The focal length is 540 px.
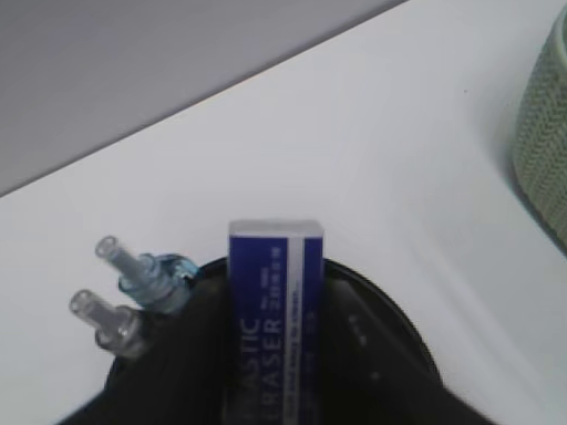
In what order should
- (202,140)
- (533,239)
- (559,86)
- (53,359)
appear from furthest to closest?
(202,140) > (533,239) > (53,359) > (559,86)

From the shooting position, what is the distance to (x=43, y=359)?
0.769 feet

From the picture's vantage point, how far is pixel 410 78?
29.6 centimetres

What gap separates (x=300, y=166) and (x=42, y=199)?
0.13 m

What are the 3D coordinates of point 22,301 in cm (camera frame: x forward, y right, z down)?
(24.5, -11.7, 4.0)

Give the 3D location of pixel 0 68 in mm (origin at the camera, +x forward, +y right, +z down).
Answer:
(210, -112, -57)

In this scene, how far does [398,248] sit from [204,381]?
17.8 centimetres

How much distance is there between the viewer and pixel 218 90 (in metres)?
0.30

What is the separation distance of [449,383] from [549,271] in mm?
70

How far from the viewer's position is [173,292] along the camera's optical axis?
0.13 meters

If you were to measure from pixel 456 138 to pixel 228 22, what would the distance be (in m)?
0.13

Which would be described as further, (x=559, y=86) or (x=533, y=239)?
(x=533, y=239)

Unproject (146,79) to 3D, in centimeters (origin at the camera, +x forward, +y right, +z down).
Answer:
(26.0, -6.7, -6.5)

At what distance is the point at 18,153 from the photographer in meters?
0.25

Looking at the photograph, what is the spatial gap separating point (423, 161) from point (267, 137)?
3.13 inches

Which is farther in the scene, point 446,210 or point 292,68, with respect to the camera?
point 292,68

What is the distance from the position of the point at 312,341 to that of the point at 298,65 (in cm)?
22.0

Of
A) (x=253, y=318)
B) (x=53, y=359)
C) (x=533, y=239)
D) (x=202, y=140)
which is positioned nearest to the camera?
(x=253, y=318)

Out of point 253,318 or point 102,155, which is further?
point 102,155

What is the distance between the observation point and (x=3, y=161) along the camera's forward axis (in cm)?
25.3

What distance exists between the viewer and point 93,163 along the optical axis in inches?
10.80

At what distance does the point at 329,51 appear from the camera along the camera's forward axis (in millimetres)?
304

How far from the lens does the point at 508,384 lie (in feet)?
0.76
